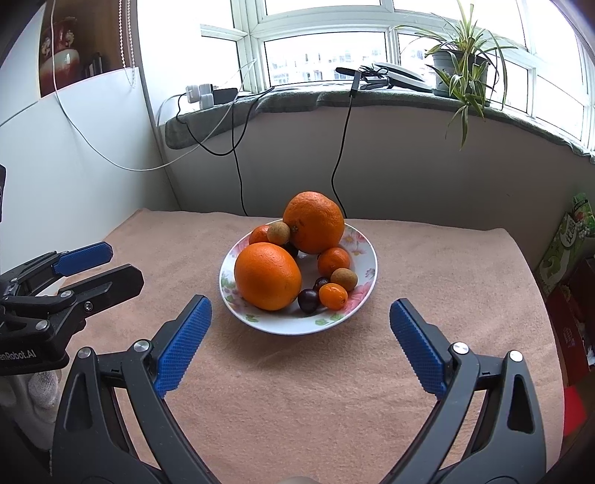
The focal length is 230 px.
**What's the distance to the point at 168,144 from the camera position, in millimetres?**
Roughly 514 mm.

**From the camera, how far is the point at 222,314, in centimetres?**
Depth: 24.5 cm.

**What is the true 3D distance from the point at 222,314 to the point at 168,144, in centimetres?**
50.6 cm or so.

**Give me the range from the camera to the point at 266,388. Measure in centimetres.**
Close to 17.0 cm.

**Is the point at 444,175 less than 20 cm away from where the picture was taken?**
Nope.

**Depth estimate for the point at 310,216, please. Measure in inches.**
Estimated at 9.7 in.

